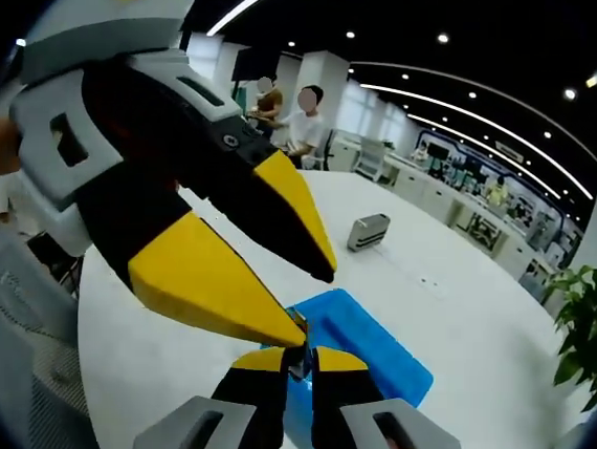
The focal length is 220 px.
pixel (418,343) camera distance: 26.6 cm
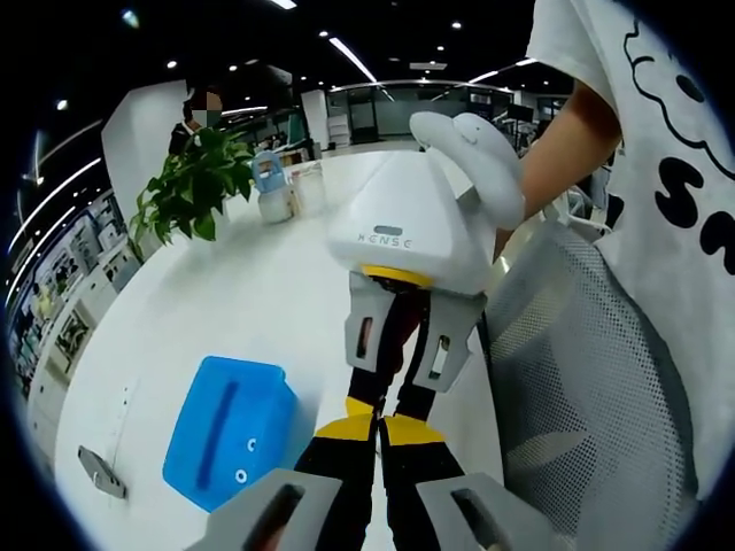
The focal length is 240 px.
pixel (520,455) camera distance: 18.2 cm
